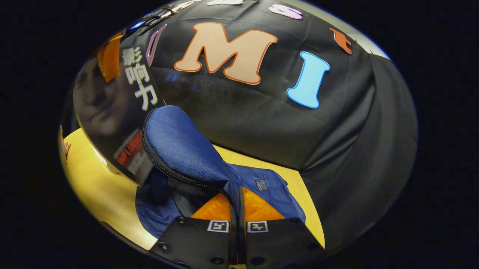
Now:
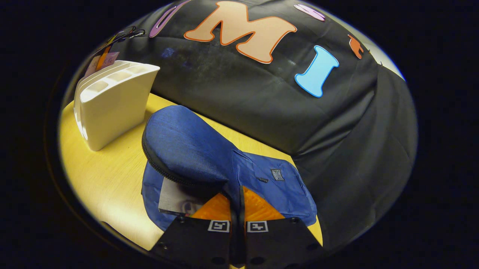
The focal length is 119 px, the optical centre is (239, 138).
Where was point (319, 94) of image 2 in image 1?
[316, 104]
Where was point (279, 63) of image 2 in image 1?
[268, 81]
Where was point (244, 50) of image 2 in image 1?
[232, 74]
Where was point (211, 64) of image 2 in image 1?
[206, 93]
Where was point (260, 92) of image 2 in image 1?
[255, 114]
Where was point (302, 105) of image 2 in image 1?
[300, 119]
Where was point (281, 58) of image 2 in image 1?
[269, 75]
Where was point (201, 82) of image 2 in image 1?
[200, 111]
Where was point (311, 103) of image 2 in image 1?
[309, 116]
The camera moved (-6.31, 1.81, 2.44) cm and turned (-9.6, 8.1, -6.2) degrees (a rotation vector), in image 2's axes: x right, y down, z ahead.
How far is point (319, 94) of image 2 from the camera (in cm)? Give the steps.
In image 1: (316, 104)
Lens distortion: too large to triangulate
Estimated depth ≈ 40.0 cm
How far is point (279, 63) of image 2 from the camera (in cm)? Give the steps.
In image 1: (268, 81)
Lens distortion: too large to triangulate
Estimated depth ≈ 34.2 cm
